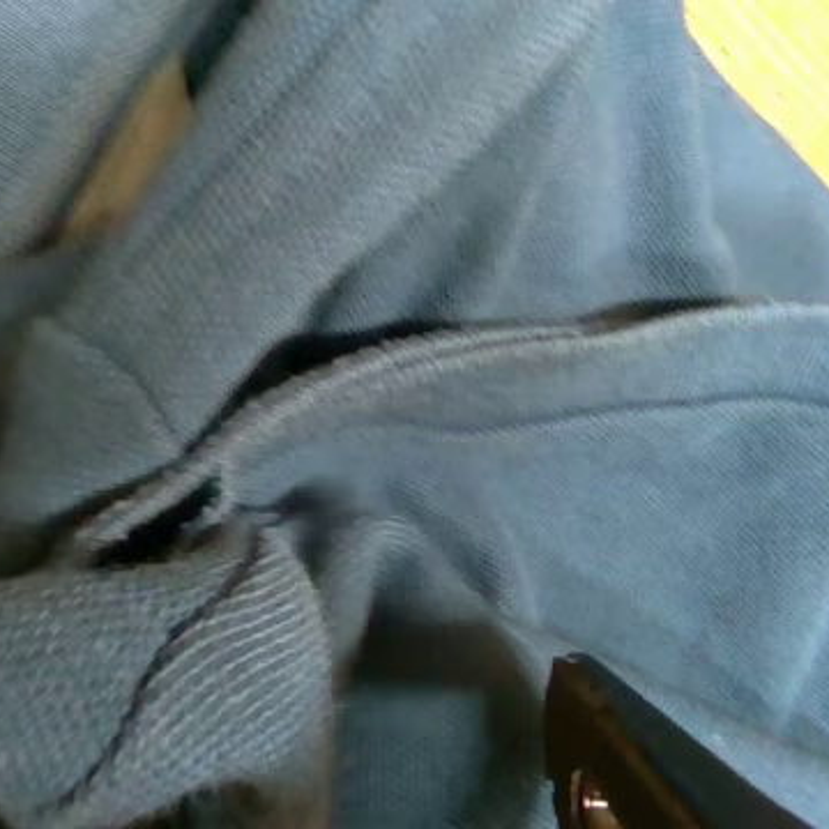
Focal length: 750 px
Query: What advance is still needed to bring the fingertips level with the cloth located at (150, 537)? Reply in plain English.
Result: 0.6 centimeters more.
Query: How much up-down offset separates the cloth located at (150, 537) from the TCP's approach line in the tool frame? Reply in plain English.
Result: About 1.8 centimeters up.
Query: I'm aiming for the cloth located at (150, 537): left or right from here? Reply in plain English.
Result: Left!
